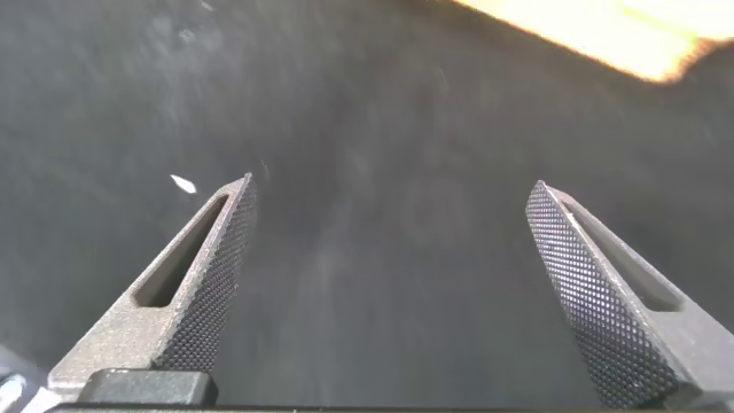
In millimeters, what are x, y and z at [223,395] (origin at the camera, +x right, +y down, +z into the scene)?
(-116, 152, 304)

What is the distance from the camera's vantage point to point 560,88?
33.0 centimetres

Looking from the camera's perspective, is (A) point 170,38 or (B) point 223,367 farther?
(A) point 170,38

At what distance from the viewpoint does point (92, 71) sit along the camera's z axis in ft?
1.18

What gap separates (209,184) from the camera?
335mm

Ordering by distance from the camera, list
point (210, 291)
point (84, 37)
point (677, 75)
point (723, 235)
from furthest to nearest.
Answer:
point (84, 37), point (677, 75), point (723, 235), point (210, 291)

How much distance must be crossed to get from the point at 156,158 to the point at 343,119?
0.18 meters

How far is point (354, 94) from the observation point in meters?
0.34

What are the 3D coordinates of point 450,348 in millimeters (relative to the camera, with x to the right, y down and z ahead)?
(69, 111, 299)

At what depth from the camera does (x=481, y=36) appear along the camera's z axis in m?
0.34

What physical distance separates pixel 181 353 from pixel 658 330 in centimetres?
10.0

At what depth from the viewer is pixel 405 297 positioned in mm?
308

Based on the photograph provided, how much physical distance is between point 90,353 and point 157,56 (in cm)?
36.9

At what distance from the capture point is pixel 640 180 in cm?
31.2

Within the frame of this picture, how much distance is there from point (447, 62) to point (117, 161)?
1.045 ft

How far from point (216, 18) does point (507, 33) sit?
0.28 metres

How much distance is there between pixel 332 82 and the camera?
345 millimetres

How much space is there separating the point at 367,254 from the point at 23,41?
40.0 centimetres

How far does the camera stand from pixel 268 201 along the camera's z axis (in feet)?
1.08

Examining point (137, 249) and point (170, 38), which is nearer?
point (137, 249)

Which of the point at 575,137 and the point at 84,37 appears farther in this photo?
the point at 84,37

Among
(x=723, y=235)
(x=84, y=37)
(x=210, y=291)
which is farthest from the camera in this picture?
(x=84, y=37)

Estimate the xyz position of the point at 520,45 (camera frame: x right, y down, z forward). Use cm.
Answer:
(14.3, -15.2, 34.0)
